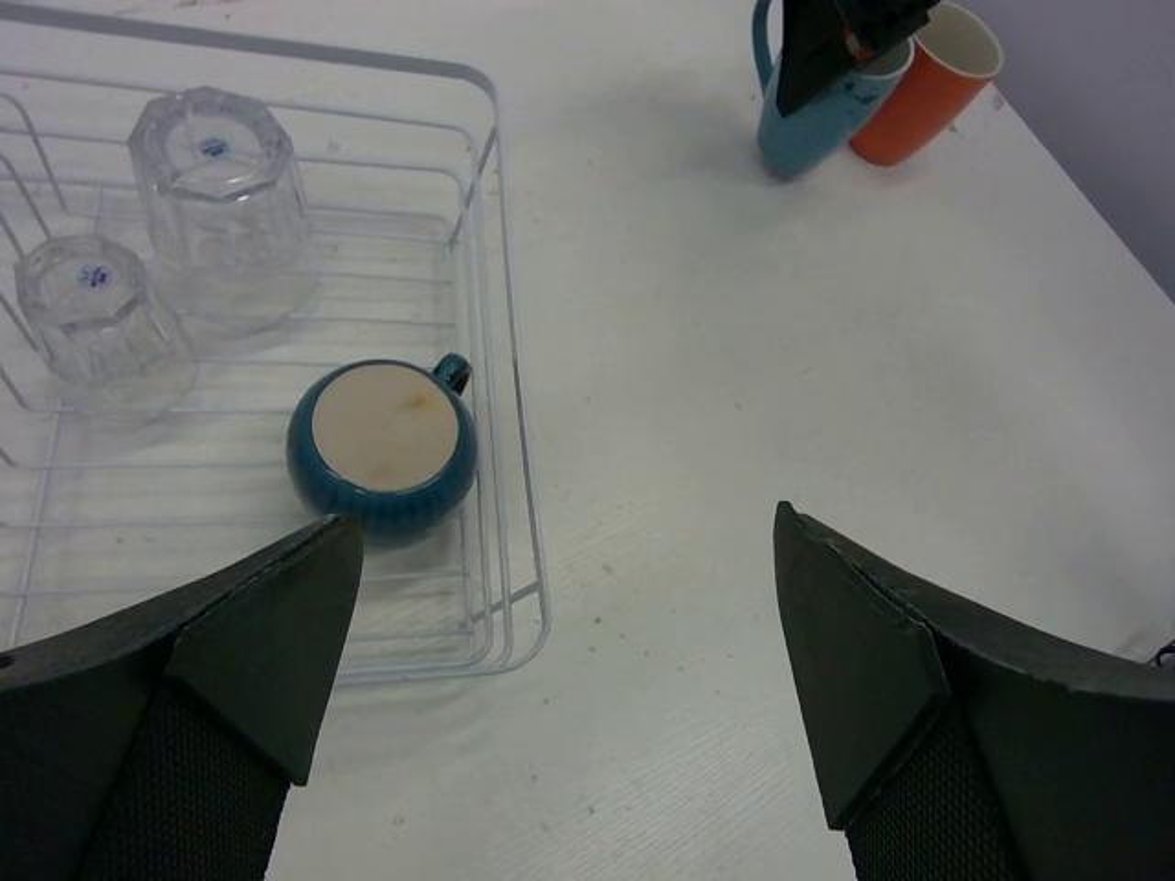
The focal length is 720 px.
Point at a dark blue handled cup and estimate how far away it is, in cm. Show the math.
Pixel: (380, 439)
Edges: (286, 459), (475, 446)
Size in the image = √((475 − 286)² + (459 − 446)²) = 189 px
Real size ≈ 8.0 cm
Depth = focal length × real size / size in the image = 720 × 8.0 / 189 = 30.5 cm
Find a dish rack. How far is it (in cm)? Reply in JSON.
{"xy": [116, 514], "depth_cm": 34.5}
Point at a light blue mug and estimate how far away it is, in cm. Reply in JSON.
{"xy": [797, 142], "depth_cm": 50.9}
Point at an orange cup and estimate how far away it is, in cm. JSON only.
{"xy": [957, 46], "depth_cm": 55.4}
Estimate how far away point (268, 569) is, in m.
0.109
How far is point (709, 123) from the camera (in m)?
0.567
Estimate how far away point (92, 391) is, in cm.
32.2
